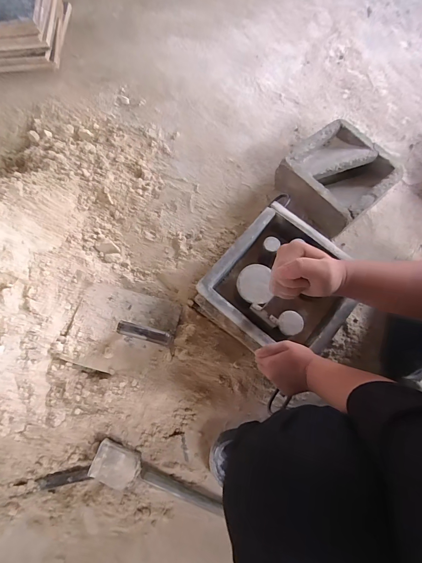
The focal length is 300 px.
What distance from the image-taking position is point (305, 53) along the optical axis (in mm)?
856

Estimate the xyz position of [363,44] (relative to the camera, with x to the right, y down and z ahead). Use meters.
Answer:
(0.446, -0.691, 0.884)

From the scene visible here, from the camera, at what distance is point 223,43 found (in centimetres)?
83.5

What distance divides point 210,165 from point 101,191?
270mm

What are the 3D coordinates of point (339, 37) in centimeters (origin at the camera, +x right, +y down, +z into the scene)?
(37.2, -70.8, 88.0)

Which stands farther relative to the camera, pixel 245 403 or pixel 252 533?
pixel 245 403

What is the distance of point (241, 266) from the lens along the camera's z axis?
2.073ft

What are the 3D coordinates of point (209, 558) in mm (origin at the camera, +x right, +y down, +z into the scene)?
(-3, 484, 531)

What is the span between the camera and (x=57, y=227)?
2.108 ft

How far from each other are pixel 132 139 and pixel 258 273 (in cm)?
50.3

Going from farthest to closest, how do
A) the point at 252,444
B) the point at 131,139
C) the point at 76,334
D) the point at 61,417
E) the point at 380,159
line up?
the point at 131,139, the point at 380,159, the point at 76,334, the point at 61,417, the point at 252,444

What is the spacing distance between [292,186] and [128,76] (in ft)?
1.795

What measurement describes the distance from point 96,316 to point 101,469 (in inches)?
10.70

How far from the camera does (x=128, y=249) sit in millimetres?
702

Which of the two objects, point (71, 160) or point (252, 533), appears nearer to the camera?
point (252, 533)

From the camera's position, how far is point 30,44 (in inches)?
29.62

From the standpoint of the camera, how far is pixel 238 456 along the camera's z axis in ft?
1.021

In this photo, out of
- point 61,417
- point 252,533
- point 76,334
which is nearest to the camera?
point 252,533

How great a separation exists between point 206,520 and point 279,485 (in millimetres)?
348

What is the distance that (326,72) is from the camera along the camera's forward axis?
0.853 m

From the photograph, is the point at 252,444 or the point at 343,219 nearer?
the point at 252,444

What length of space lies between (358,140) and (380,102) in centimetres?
24.3

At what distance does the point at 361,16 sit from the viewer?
930mm
